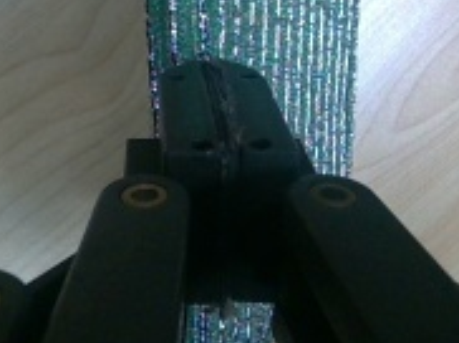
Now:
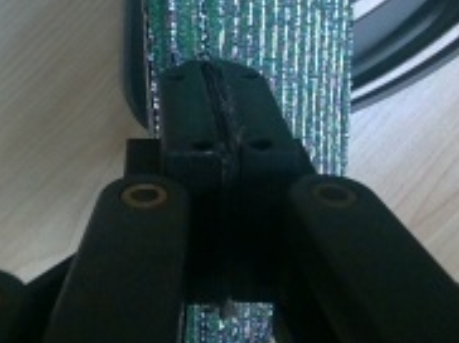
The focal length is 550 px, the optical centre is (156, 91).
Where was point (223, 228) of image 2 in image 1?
on the gripper
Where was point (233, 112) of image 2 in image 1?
on the gripper
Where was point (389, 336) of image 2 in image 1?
on the gripper
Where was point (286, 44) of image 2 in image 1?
moved
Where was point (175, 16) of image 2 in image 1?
moved
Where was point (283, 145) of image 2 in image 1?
on the gripper
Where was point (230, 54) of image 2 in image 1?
moved
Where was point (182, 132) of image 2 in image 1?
on the gripper
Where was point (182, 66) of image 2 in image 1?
on the gripper
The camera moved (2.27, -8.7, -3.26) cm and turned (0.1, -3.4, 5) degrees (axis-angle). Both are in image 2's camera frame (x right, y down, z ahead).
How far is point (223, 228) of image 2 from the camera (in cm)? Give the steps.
Match in image 1: it moves with the camera, so can't triangulate
Depth by eye ≈ 8.4 cm
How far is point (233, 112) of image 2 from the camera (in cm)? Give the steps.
Match in image 1: it moves with the camera, so can't triangulate
Depth by eye ≈ 9.6 cm
